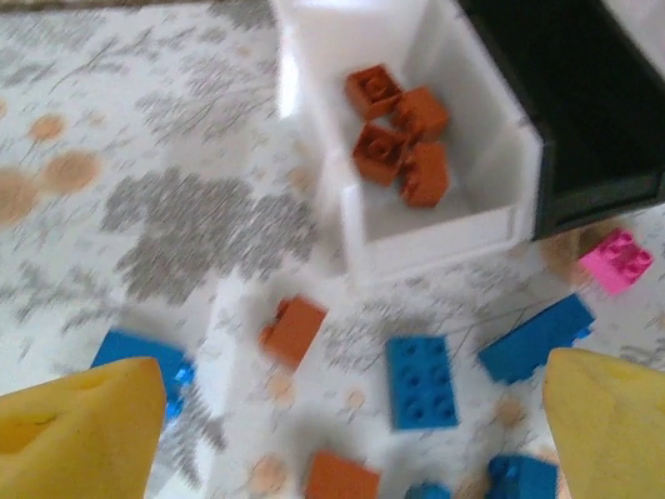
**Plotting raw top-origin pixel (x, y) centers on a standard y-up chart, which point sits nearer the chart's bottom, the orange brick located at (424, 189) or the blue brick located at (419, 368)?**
the orange brick

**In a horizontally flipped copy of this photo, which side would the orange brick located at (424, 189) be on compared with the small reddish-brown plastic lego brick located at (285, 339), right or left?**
left

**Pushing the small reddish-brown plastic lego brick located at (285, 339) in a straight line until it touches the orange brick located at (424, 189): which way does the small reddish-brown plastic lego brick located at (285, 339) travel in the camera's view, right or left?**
right

